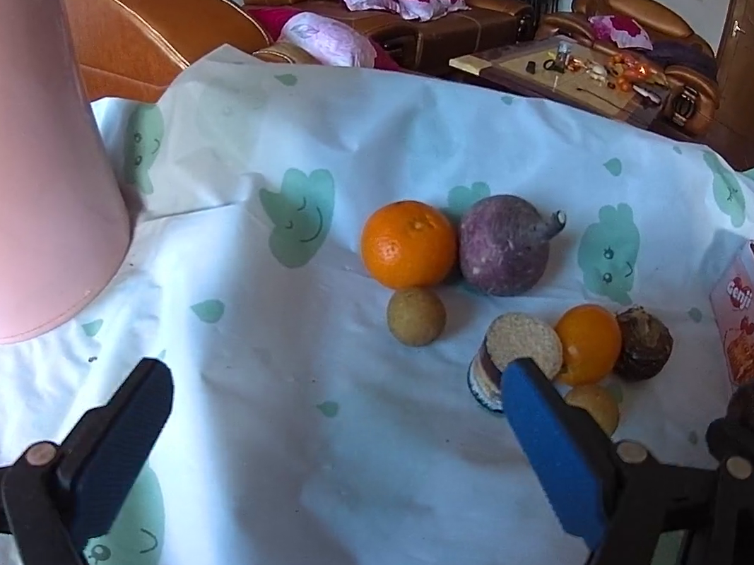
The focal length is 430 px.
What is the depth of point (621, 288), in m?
0.217
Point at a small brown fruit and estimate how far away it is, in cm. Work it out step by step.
Position in the image: (417, 313)
Endpoints: (386, 317), (445, 317)
Apparent size = 445 - 386 = 59 px
Real size ≈ 2.5 cm
Distance from the camera = focal length * real size / apparent size = 430 * 2.5 / 59 = 18.2 cm
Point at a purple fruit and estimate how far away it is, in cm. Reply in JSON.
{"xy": [503, 234], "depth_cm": 19.0}
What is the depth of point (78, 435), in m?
0.068
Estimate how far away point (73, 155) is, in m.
0.182
